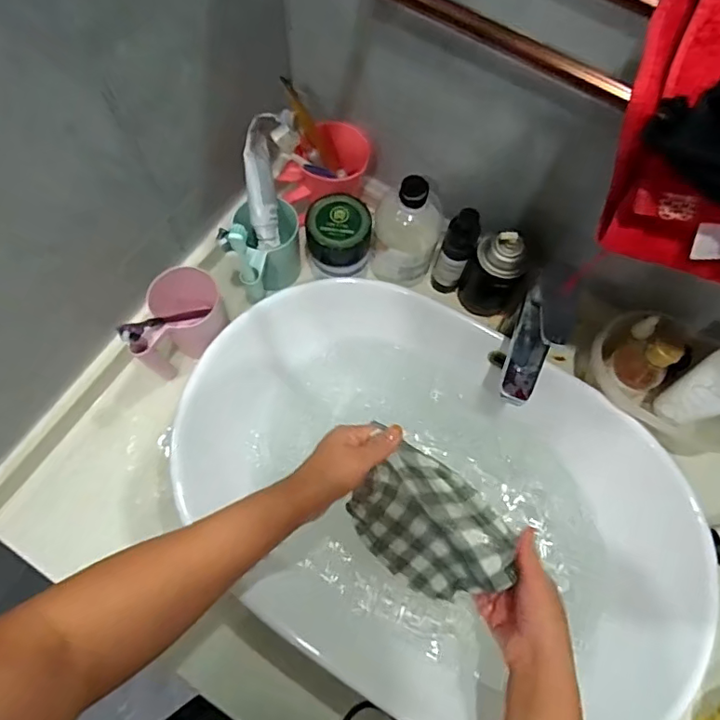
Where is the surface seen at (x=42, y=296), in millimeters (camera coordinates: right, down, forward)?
(-293, -59, 485)

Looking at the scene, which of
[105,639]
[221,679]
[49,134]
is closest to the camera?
[105,639]

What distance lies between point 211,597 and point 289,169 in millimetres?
475

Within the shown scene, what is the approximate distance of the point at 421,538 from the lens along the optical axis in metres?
0.536

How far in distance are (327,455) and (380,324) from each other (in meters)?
0.224

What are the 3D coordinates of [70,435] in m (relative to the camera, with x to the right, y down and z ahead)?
(-0.334, 0.087, 0.606)

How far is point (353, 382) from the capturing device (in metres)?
0.647

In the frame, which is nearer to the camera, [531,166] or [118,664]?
[118,664]

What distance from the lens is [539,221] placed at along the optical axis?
61.7 cm

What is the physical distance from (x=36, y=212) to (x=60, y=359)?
176mm

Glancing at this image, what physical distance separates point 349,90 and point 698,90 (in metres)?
0.407

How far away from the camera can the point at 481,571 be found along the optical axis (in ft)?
1.637

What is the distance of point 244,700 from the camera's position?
53.3 centimetres

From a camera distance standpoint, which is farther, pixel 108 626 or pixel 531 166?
pixel 531 166

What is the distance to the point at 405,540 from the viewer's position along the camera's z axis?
1.788 ft

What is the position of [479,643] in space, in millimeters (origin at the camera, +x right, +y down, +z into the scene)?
(131, 311, 578)

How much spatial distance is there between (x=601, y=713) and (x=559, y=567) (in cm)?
13.9

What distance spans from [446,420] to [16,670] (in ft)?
1.560

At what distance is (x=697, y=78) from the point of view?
0.976 feet

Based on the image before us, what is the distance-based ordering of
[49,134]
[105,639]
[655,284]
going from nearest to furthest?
[105,639], [49,134], [655,284]

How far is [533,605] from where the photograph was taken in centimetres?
45.6

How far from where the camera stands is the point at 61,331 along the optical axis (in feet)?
1.739

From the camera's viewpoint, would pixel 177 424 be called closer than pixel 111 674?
No
